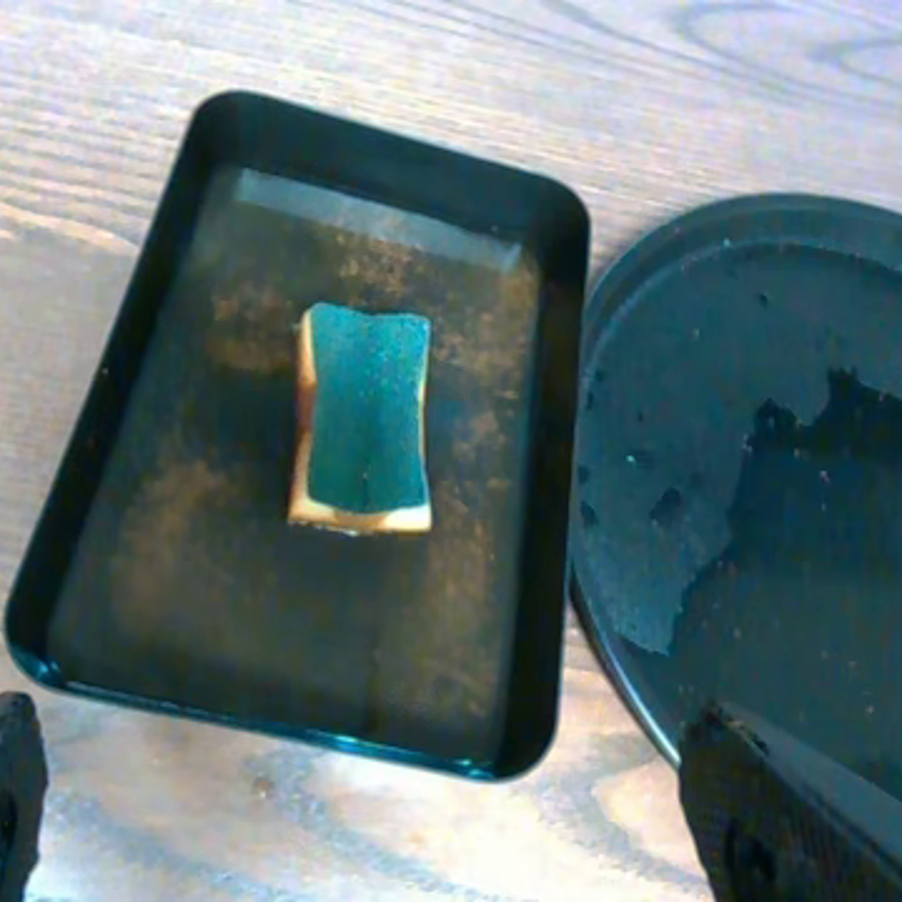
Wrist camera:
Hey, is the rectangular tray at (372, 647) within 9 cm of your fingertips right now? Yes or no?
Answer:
No
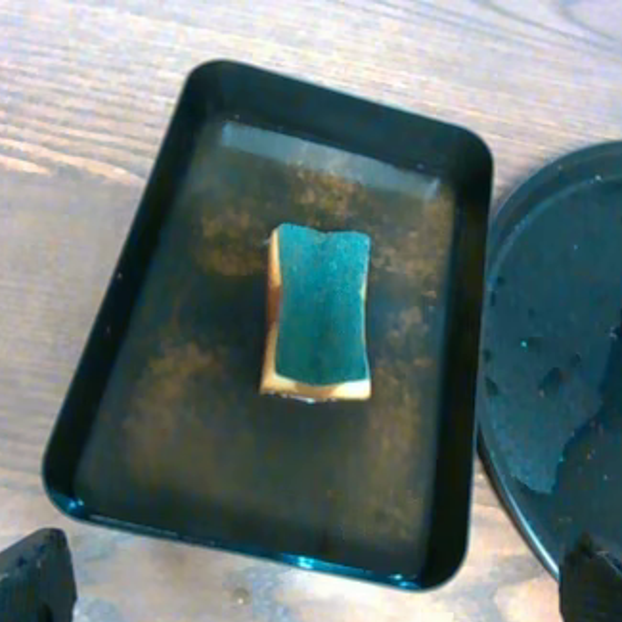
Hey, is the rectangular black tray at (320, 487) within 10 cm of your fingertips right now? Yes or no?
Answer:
No
